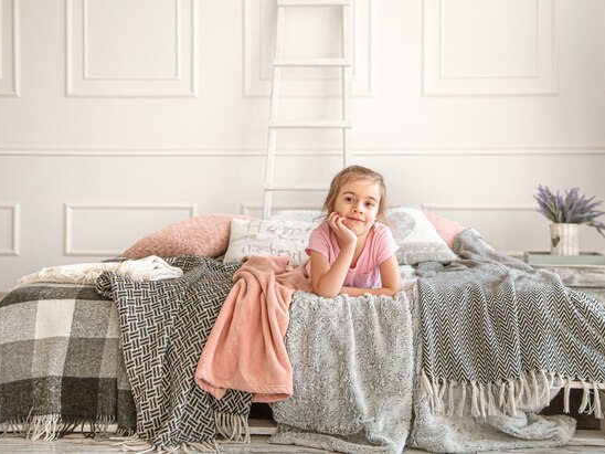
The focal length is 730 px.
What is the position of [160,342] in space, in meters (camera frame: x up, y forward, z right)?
(-0.30, 1.86, -0.36)

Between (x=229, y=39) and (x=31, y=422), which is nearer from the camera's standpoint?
(x=31, y=422)

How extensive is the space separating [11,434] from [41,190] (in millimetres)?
2153

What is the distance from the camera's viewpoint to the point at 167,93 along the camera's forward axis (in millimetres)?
3736

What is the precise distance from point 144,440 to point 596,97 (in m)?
2.89

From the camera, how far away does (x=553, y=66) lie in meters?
3.67

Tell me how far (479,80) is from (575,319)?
2.04 meters

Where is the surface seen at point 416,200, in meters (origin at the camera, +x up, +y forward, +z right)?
(0.13, 3.73, 0.58)

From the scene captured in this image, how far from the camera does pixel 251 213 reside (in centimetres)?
374

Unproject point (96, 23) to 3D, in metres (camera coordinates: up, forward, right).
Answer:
(1.04, 3.74, -1.06)

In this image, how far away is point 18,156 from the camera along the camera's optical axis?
12.4 feet

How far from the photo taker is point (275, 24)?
3737mm

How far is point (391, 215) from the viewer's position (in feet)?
10.0

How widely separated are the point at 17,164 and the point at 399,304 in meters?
2.62

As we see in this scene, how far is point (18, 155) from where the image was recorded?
378cm

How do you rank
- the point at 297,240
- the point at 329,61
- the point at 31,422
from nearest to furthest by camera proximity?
1. the point at 31,422
2. the point at 297,240
3. the point at 329,61

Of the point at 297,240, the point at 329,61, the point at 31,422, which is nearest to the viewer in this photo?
the point at 31,422

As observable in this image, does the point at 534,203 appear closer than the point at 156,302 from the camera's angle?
No

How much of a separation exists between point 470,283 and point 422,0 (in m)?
2.08

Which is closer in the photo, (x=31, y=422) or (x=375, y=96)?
(x=31, y=422)

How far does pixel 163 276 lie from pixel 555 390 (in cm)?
114

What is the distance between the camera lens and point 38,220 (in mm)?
3804

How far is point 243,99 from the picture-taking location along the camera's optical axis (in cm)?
375
